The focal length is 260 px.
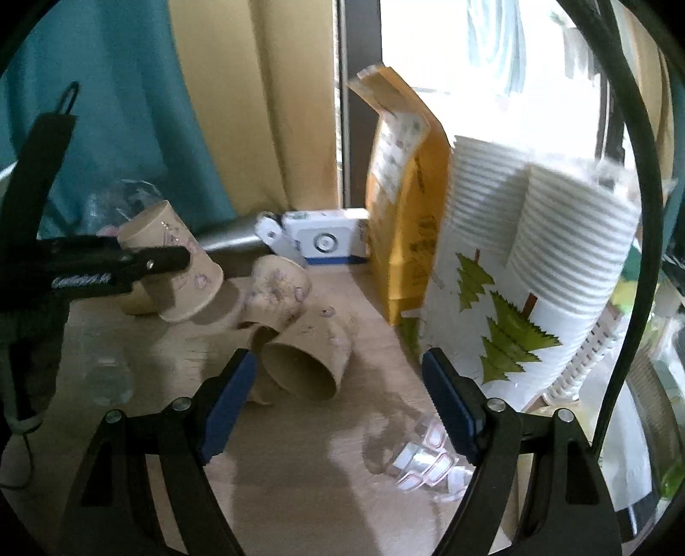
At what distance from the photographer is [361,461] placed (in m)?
0.174

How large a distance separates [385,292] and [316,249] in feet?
0.451

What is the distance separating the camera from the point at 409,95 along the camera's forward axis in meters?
0.152

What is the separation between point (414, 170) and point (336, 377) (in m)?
0.172

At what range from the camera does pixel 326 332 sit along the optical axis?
8.19 inches

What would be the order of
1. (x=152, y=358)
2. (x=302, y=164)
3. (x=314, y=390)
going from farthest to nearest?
(x=302, y=164) → (x=152, y=358) → (x=314, y=390)

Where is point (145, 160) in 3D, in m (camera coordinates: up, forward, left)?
(0.210, 0.332, 0.336)

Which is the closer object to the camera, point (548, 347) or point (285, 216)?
point (548, 347)

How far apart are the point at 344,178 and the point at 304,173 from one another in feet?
0.248

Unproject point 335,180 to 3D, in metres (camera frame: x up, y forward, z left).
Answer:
(0.140, 0.348, 0.004)

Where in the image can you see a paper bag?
(406, 222)

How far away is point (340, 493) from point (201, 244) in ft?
1.142

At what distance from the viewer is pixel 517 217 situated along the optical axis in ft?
0.386

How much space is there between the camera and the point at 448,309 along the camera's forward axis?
0.599 ft

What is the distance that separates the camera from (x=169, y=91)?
0.207 metres

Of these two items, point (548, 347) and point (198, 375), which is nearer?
point (548, 347)

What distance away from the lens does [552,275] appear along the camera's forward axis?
9.7 centimetres

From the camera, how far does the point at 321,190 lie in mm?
354
